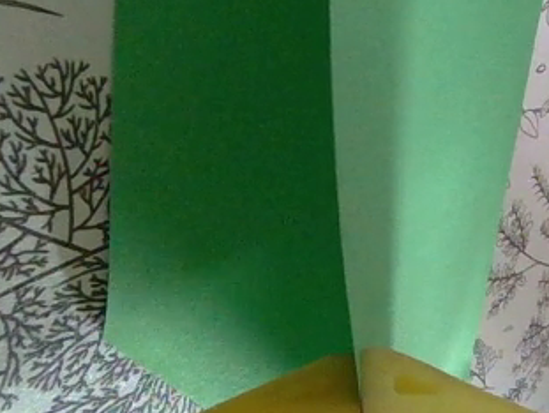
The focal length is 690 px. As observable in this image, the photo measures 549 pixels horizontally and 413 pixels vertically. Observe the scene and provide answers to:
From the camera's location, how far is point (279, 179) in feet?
0.332

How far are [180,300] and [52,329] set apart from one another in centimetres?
1.8

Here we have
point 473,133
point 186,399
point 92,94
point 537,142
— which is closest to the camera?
point 92,94

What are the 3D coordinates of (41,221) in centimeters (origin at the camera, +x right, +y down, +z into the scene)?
(-3.0, 0.2, 9.5)

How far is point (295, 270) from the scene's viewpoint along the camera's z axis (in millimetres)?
107

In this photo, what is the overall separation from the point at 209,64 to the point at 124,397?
0.055 meters

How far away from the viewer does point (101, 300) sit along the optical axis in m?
0.105

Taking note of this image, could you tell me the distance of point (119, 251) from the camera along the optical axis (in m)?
0.102

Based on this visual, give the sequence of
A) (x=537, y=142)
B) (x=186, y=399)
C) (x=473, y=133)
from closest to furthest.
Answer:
(x=186, y=399), (x=473, y=133), (x=537, y=142)

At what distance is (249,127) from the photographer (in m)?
0.098

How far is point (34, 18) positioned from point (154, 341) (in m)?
0.051

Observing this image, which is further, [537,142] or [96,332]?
[537,142]

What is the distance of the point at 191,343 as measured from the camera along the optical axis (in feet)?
0.363

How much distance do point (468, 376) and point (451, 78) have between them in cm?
9.3

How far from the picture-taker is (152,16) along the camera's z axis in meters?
0.090

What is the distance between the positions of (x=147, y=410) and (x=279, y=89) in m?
0.058

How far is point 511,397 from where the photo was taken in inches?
8.54

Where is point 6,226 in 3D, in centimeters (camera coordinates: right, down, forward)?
(-3.4, 0.2, 9.2)

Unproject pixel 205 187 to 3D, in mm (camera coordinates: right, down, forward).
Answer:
(-10, -3, 100)

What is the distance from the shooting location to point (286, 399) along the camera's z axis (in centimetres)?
8.0

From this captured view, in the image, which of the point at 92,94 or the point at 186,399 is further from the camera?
the point at 186,399

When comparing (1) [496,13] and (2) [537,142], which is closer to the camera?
(1) [496,13]
